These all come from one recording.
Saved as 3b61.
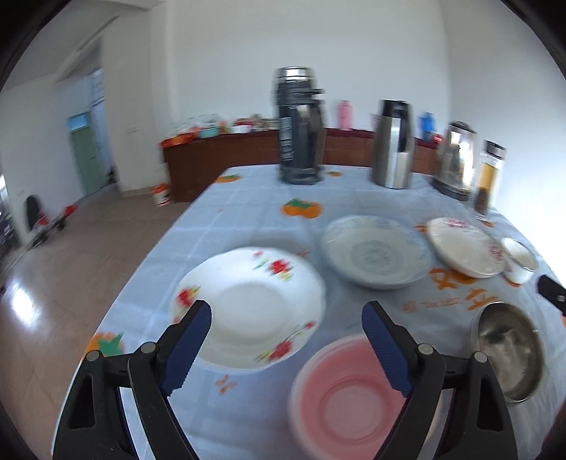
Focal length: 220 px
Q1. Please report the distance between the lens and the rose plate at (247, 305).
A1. 0.259 m

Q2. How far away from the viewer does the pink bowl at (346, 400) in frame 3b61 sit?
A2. 0.155 m

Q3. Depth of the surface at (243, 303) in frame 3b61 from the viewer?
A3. 0.261 m

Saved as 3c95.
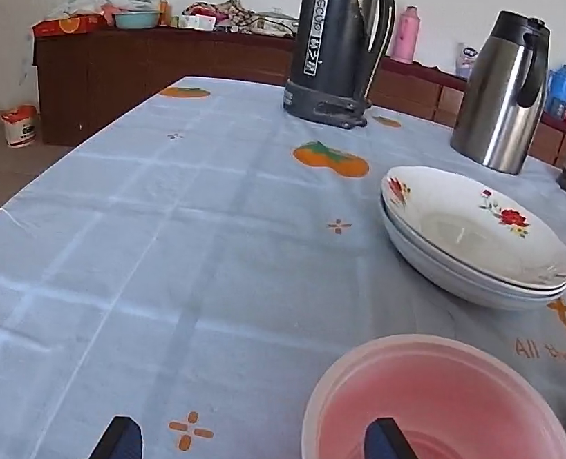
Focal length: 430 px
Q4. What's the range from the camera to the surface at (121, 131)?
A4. 0.491 m

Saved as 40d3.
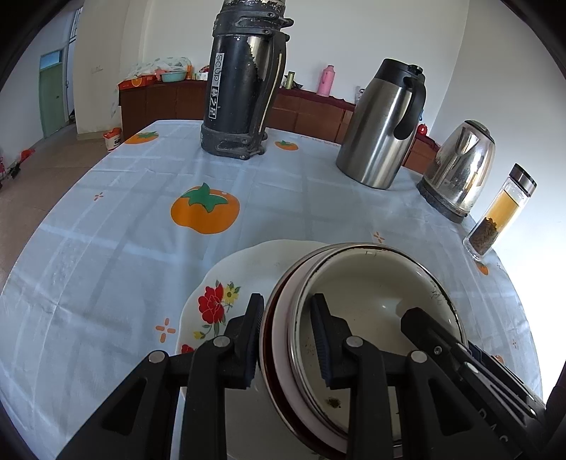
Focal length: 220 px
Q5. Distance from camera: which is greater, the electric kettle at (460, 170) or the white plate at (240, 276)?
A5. The electric kettle

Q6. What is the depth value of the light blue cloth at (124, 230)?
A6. 0.202 m

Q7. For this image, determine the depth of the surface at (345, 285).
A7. 0.125 m

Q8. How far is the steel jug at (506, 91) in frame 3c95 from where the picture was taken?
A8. 0.561 m

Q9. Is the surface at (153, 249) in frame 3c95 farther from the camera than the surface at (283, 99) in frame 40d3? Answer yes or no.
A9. No

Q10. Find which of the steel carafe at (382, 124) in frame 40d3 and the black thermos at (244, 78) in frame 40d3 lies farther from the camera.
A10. The steel carafe

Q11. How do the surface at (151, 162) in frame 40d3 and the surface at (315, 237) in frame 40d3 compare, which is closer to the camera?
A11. The surface at (315, 237) in frame 40d3

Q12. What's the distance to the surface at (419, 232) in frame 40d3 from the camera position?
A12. 0.325 m

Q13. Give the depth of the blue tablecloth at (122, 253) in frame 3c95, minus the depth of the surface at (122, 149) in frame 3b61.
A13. -2.358 m

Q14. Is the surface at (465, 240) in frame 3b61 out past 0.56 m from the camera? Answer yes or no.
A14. No

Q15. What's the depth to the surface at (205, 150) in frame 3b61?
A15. 2.200 m

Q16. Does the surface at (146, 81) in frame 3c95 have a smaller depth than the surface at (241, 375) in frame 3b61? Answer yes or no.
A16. No

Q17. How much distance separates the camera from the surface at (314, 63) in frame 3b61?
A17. 1.825 m

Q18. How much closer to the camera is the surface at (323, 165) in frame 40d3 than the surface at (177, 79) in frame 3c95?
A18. 1.877 m

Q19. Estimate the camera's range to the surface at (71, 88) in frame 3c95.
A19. 2.356 m

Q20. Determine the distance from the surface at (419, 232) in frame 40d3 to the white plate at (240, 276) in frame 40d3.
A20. 0.316 m

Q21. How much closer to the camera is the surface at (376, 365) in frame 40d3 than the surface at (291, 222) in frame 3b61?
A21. 0.356 m

